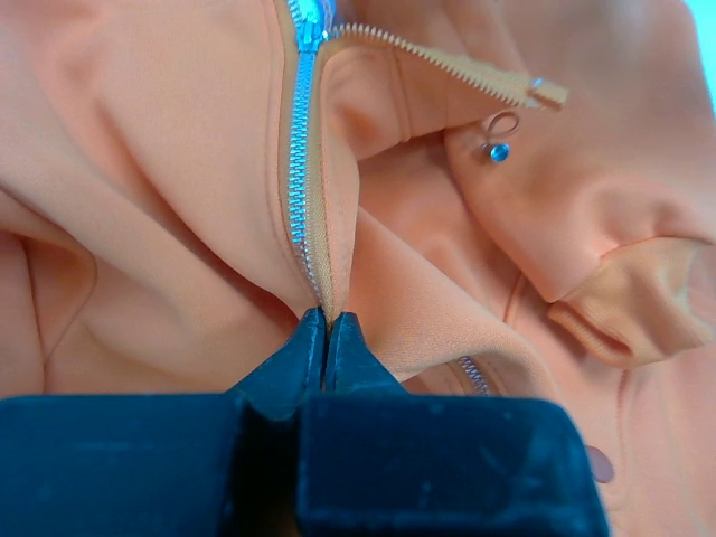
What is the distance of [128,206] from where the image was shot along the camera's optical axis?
0.164 m

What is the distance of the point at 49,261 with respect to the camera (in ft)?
0.622

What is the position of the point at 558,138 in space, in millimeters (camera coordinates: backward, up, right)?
(-238, 74, 114)

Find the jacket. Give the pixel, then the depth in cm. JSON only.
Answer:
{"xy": [169, 168], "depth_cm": 16.4}

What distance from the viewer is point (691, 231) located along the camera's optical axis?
0.226 metres

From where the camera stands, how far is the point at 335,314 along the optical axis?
0.141 m

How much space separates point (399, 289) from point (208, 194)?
78 millimetres

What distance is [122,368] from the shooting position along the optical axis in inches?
7.54

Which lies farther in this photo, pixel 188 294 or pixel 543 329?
pixel 543 329

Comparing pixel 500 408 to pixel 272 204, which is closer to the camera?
pixel 500 408

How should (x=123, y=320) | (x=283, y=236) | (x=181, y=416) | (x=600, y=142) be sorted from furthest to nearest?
(x=600, y=142) > (x=123, y=320) > (x=283, y=236) > (x=181, y=416)

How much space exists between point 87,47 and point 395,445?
201 millimetres

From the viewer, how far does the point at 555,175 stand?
0.236 metres

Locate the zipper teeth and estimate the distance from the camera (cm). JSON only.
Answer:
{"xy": [297, 168], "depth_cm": 15.3}

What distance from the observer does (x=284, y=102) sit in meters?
0.164

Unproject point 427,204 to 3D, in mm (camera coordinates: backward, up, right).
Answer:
(-257, 40, 46)

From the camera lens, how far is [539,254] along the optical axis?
0.774 feet

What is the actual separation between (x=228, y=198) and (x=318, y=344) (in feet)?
0.247

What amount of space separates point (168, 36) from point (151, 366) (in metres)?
0.134
